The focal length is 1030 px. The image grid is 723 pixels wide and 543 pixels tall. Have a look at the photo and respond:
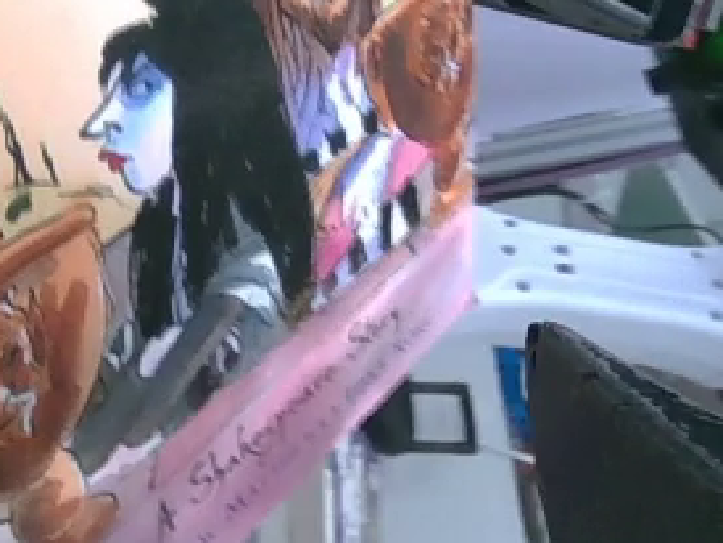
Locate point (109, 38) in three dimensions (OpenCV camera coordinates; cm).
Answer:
(-3.1, -2.9, 12.2)

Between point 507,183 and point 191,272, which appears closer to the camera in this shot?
point 191,272

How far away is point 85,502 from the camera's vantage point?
0.481 feet

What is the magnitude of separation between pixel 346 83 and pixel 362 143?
0.54 inches

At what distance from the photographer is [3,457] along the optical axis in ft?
0.43

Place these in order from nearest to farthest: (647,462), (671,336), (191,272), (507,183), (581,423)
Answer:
1. (647,462)
2. (581,423)
3. (191,272)
4. (671,336)
5. (507,183)

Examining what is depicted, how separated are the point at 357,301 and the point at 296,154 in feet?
0.13

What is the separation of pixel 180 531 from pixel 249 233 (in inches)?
1.97

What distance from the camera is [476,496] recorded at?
9.909 ft

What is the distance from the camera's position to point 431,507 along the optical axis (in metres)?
3.02

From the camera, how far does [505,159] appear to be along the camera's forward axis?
805 millimetres

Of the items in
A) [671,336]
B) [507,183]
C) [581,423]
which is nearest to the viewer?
[581,423]

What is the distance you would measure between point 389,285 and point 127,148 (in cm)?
7.9

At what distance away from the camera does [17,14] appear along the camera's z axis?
0.362ft

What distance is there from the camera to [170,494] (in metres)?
0.16

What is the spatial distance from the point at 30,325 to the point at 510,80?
696mm

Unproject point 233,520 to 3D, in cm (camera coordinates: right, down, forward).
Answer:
(-2.2, 4.3, 18.0)

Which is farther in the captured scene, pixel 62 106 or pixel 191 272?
pixel 191 272

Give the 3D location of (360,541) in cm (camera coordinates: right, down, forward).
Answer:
(-0.3, 19.9, 78.7)

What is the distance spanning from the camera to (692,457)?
98 mm

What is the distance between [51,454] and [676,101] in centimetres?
26.5

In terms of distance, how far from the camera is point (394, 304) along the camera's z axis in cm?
20.4
